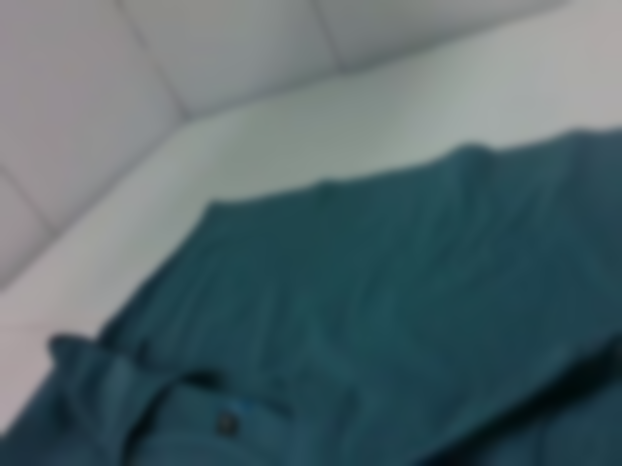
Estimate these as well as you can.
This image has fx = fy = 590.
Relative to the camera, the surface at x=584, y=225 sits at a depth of 419 mm.
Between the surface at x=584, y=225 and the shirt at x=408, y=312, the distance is 137 mm.
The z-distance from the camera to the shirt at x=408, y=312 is 427 mm.
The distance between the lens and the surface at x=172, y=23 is 1093 mm.
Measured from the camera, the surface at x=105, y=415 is 499 mm away.
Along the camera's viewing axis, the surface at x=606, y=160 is 470 mm out.
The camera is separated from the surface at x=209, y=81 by 1143 mm.
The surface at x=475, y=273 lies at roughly 429 mm from the camera.
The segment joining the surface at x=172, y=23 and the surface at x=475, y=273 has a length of 871 mm.
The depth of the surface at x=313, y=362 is 431 mm.
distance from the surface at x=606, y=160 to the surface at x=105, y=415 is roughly 459 mm
